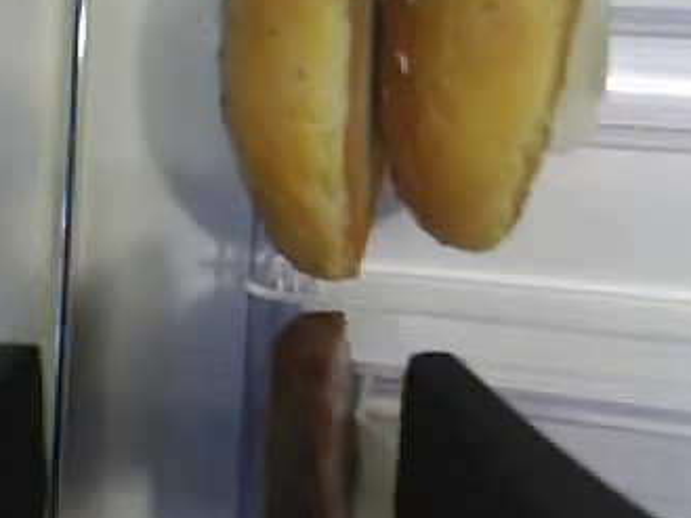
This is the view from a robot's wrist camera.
Depth check: is the dark patty in front of the surface at (681, 158) from the camera's point of view? Yes or no?
Answer: yes
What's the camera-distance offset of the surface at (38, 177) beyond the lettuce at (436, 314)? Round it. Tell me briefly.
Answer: I can't find the lettuce in this picture.
distance the buns at (398, 36) and the surface at (292, 326)
Round it. Tell me briefly.
Answer: Around 6 cm.
